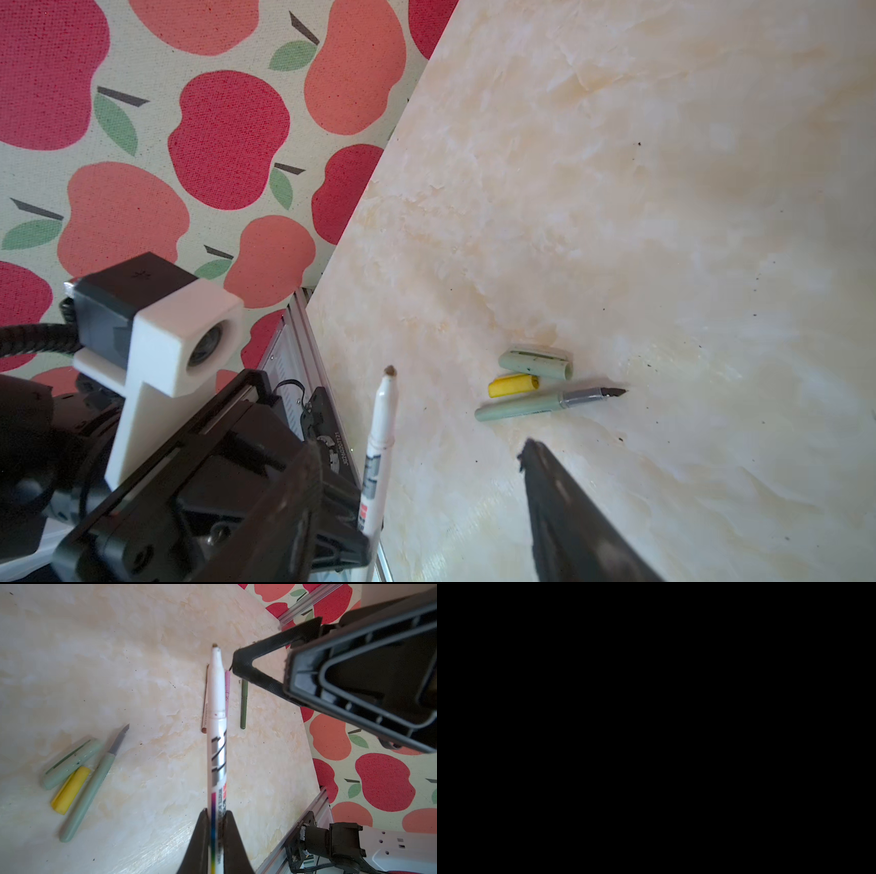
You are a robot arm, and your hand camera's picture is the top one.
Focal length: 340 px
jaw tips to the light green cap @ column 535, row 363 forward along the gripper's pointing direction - 140 mm
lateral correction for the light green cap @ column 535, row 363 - Right
